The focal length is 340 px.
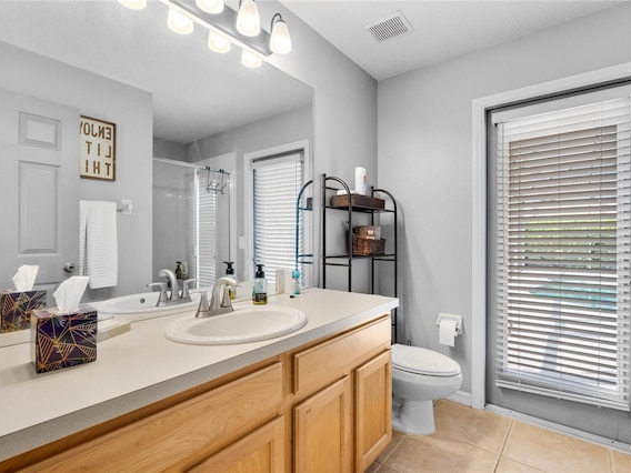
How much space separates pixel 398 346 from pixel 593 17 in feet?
7.31

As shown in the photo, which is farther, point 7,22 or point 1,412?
point 7,22

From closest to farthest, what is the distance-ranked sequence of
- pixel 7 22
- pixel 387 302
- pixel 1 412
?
pixel 1 412 → pixel 7 22 → pixel 387 302

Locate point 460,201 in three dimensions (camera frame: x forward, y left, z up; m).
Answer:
(2.31, -0.99, 0.24)

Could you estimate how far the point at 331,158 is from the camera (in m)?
2.19

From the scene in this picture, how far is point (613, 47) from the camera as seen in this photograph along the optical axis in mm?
1827

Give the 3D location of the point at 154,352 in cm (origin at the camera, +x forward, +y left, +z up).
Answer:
(95, 45, -32)

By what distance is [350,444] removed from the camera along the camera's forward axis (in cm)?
143

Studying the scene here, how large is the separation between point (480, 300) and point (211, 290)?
5.62 feet

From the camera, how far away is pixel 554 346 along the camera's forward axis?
80.0 inches

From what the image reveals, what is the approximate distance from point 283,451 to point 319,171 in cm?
149

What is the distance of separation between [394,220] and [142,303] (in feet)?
6.03

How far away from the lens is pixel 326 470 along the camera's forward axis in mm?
1285

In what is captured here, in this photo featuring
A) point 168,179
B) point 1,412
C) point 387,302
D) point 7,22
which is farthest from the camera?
point 387,302

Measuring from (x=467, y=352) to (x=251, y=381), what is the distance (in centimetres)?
182

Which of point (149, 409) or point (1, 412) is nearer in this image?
point (1, 412)

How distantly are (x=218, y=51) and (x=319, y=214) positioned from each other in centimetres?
103

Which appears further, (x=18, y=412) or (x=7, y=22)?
(x=7, y=22)

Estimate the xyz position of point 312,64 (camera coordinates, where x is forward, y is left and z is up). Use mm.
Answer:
(2076, 16, 1055)

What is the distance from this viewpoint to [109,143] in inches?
47.9

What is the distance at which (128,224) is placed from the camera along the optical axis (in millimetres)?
1279

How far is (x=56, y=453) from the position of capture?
0.63 meters

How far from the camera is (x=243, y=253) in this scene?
176cm
